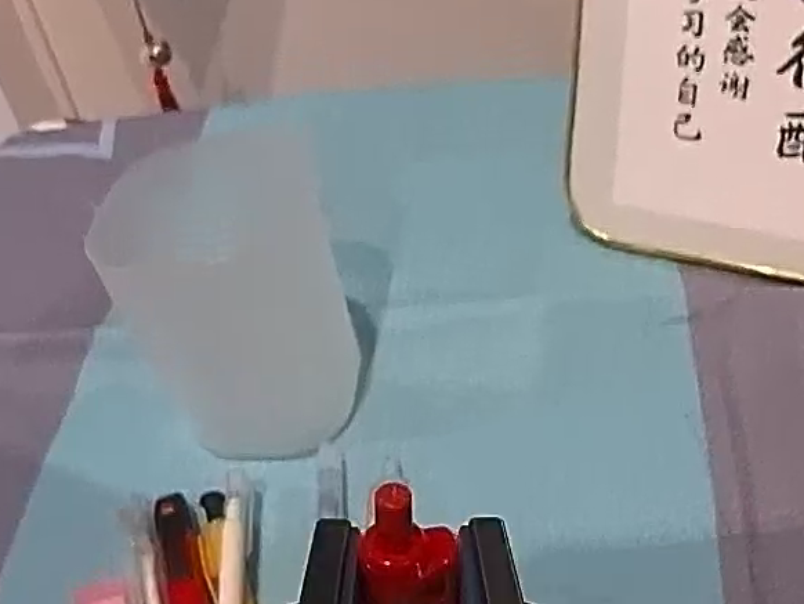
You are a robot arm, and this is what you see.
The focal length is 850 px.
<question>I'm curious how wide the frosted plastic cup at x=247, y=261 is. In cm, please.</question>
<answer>7.2cm</answer>
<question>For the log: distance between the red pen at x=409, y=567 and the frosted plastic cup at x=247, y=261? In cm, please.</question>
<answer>14.5cm</answer>
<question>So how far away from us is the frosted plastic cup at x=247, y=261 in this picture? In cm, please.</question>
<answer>24.1cm</answer>
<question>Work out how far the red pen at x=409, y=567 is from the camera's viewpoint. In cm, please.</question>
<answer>11.3cm</answer>
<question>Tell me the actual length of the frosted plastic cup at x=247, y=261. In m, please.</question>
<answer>0.113m</answer>
